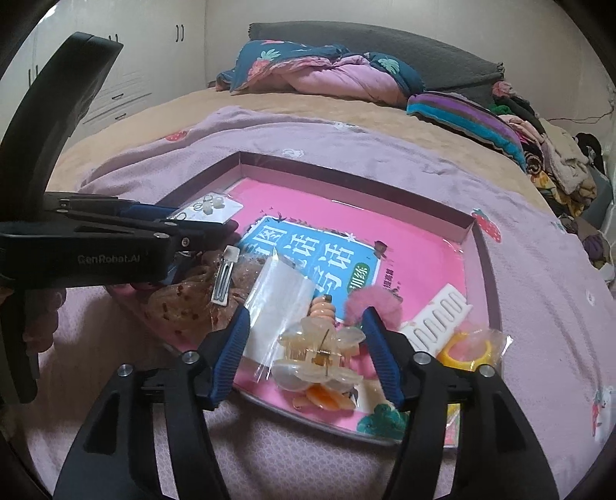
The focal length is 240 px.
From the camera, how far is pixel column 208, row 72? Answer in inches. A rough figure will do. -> 78 in
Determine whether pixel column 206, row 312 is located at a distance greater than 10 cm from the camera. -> Yep
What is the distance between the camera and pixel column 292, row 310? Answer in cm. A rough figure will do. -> 14 cm
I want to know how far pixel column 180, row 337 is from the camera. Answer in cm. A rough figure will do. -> 14 cm
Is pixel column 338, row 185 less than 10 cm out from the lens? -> Nope
